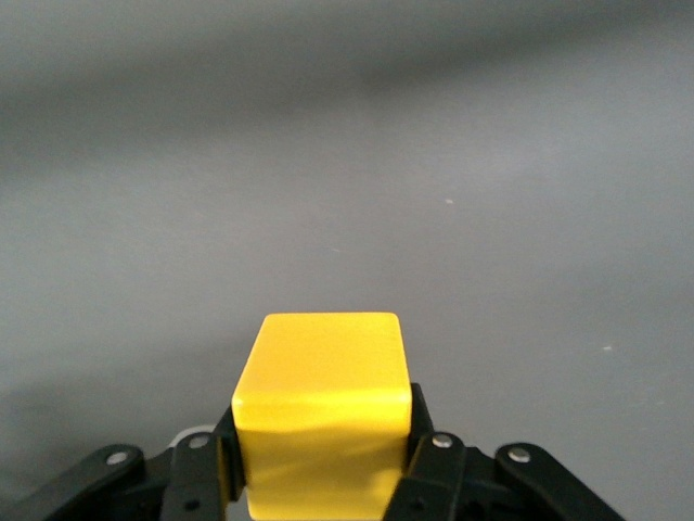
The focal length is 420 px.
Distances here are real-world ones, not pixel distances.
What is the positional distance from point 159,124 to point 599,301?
0.504 meters

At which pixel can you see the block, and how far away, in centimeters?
[323, 417], 11.3 centimeters

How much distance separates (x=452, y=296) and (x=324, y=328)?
12.93 inches

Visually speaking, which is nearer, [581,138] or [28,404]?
[581,138]

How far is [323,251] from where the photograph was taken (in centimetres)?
45.3

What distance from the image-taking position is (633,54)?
0.409 meters

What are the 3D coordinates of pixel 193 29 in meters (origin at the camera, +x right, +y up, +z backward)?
(-0.162, 0.241, -0.431)

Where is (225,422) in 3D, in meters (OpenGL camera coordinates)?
(-0.039, -0.050, -0.130)

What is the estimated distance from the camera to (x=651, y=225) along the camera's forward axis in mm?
429

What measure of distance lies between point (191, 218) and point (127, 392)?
0.221m

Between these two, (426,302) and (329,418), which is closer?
(329,418)

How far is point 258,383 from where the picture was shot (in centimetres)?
11.8

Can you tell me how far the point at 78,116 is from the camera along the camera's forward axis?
1.474 ft

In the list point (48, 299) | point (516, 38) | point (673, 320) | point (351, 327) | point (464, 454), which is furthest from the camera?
point (48, 299)

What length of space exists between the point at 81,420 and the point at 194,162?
0.338m

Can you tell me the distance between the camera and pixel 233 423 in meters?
0.129

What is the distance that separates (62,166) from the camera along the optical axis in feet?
1.501

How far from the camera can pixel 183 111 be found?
1.451 feet
